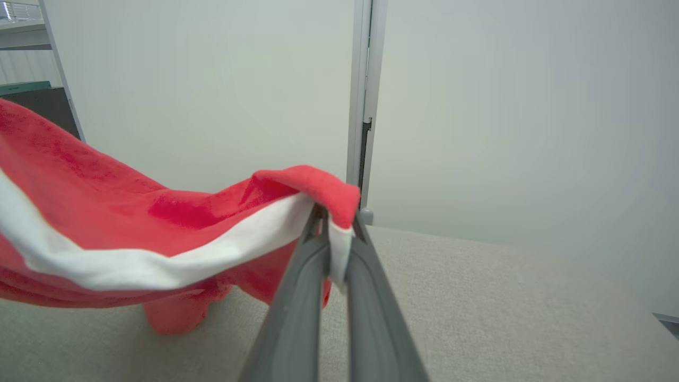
Can you tell how far point 449,298 is from the camera?
=> That's 31.1 cm.
Can you tell how far point 94,27 is from the camera?
=> That's 74.2 cm.
Can you tell how far point 159,115 is from the camera?
=> That's 80.4 cm.
Can you tell how far point 543,307 is from the camera?
=> That's 30.6 cm.
Can you tell how far point 340,68 is from the camera?
=> That's 63.3 cm.
